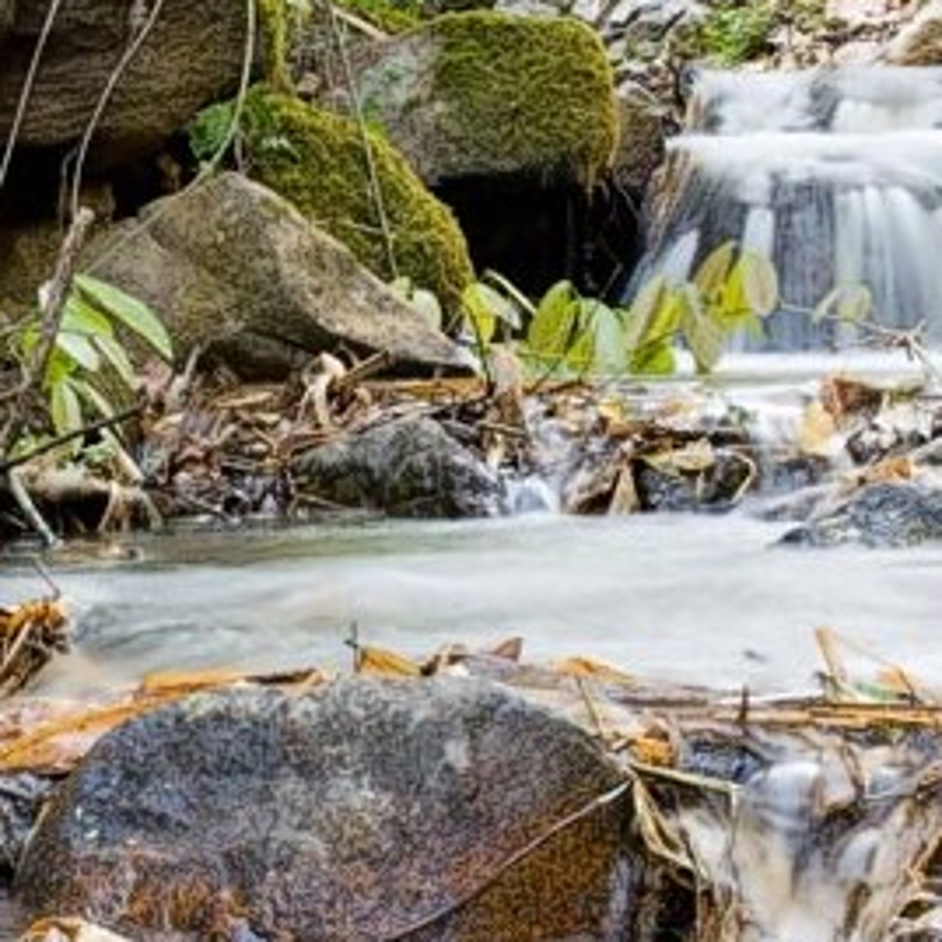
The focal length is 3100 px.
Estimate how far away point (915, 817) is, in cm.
295.5
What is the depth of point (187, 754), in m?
3.046
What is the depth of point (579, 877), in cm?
295.7
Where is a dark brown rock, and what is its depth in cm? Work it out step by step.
Pixel: (341, 821)
Edges: (40, 828), (621, 821)
Size in pixels = √((621 − 40)² + (828 − 821)²) = 581 px
True size ≈ 55.9 cm
Distance = focal length × true size / size in pixels = 3100 × 55.9 / 581 = 298.3 cm
